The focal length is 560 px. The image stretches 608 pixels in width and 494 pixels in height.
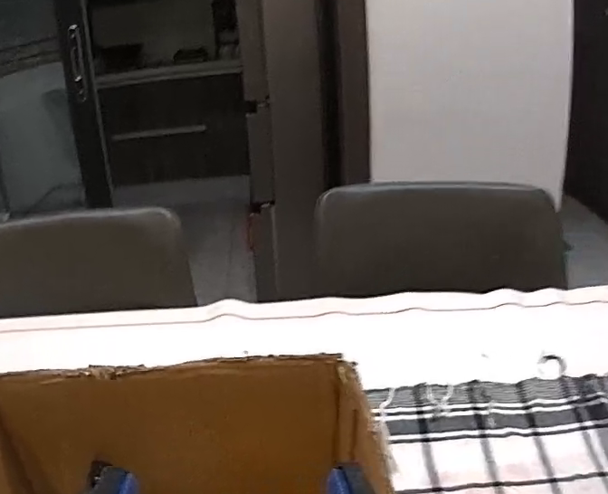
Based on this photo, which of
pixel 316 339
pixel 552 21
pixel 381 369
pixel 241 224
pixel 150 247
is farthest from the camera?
pixel 241 224

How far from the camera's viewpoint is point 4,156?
1484 millimetres

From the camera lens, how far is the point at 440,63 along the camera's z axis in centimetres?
138.3

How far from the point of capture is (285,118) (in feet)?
5.38

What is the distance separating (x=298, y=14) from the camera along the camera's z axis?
152.0cm

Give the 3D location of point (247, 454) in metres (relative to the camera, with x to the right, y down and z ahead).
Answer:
(-0.035, 0.134, 0.342)

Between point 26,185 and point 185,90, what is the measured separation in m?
1.87

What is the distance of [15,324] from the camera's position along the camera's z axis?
0.65 meters

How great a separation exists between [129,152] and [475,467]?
324.9cm

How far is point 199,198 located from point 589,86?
249.7 centimetres

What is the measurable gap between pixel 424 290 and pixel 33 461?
1.771 feet

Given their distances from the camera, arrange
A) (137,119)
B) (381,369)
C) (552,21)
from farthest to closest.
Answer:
(137,119), (552,21), (381,369)

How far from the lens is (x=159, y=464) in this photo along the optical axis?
338 mm

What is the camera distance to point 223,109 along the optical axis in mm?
3304

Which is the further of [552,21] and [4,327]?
[552,21]

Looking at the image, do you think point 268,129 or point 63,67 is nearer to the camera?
point 63,67

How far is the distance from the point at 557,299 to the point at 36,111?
1.40m

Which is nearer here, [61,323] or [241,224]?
[61,323]

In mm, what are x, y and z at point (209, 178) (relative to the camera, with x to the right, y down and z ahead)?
(-582, -435, 3456)

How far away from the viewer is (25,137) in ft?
4.82

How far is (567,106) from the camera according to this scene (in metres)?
1.45

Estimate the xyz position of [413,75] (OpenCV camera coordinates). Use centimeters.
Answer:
(28.8, -44.9, 138.9)

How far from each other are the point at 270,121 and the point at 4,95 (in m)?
0.79
